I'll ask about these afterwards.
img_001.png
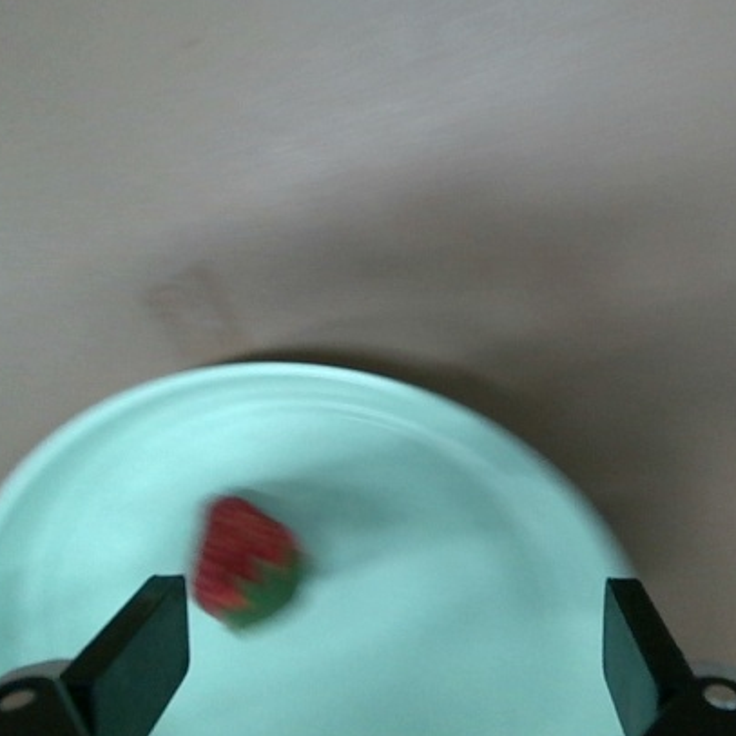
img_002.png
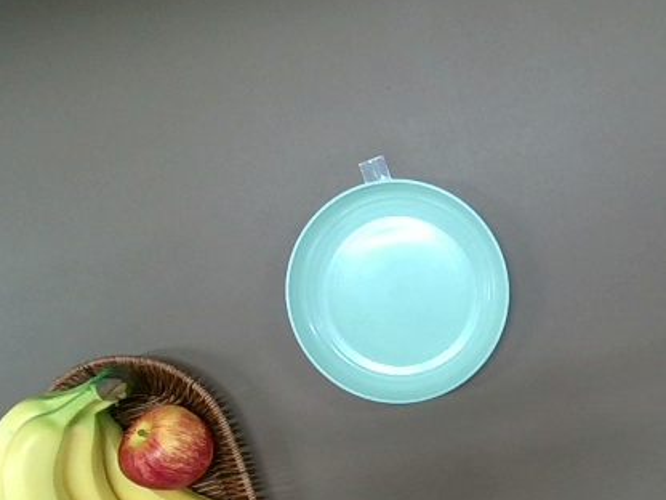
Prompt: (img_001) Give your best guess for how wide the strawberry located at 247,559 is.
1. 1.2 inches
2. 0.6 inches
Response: 1.

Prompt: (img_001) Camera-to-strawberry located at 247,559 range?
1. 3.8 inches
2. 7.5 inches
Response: 2.

